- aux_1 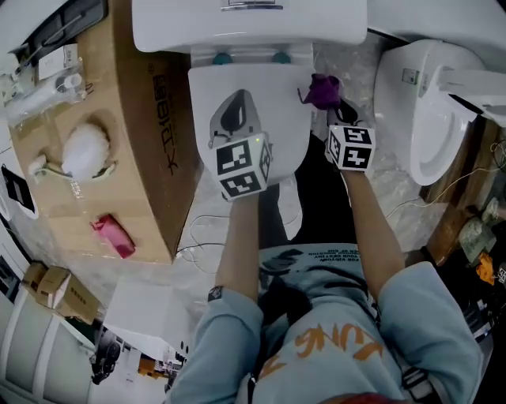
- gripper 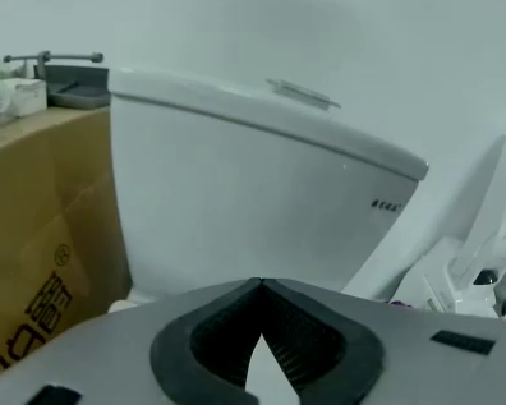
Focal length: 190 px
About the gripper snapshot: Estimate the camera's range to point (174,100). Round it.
0.14 m
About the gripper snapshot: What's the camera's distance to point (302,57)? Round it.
0.29 m
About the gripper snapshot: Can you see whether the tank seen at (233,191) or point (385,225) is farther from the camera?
Point (385,225)
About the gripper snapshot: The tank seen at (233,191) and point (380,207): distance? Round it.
0.17 m
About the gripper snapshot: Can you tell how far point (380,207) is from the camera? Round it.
0.21 m
